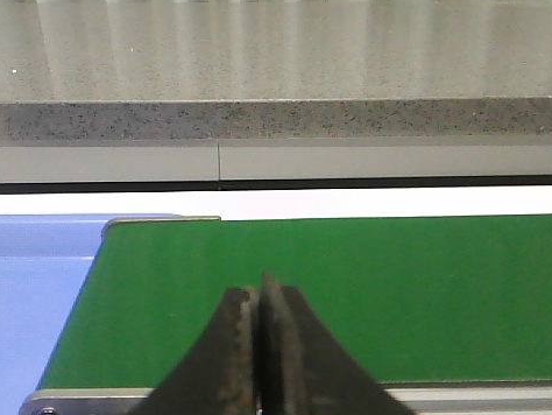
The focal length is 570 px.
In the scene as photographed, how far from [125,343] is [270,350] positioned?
199 millimetres

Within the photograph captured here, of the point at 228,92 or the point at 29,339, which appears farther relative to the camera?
the point at 228,92

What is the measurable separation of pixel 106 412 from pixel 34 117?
36.6 cm

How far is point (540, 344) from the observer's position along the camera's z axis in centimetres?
28.2

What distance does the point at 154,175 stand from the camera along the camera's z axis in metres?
0.58

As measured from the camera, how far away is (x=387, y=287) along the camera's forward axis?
0.32 m

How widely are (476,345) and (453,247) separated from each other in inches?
3.46

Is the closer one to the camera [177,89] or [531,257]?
[531,257]

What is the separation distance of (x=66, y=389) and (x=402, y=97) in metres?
0.40

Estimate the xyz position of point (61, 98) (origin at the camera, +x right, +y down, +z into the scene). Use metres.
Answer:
(-0.206, -0.104, 0.541)

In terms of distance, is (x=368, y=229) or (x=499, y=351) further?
(x=368, y=229)

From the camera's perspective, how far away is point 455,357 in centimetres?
27.4

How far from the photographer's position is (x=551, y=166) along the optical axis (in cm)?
59.2

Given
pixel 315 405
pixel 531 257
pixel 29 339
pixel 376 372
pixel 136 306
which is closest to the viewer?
pixel 315 405

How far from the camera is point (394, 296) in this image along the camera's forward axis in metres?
0.32

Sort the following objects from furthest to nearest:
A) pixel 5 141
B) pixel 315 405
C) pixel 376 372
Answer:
pixel 5 141
pixel 376 372
pixel 315 405

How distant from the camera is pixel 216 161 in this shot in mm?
574

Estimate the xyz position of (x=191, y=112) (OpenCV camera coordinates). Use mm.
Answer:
(-81, -91, 540)

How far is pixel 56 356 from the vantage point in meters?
0.28

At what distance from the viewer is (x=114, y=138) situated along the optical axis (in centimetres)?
55.3

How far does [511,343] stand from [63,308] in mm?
292

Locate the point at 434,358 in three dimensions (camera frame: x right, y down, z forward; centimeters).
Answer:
(7.4, 7.0, 27.3)

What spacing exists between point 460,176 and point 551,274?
0.28 m
